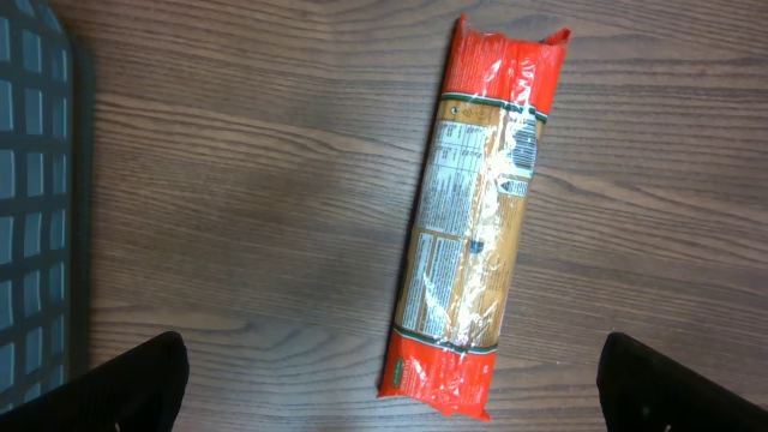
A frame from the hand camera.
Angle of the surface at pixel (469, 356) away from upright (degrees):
82°
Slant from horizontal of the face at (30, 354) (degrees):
79°
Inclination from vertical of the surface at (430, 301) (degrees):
71°
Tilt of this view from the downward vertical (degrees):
6°
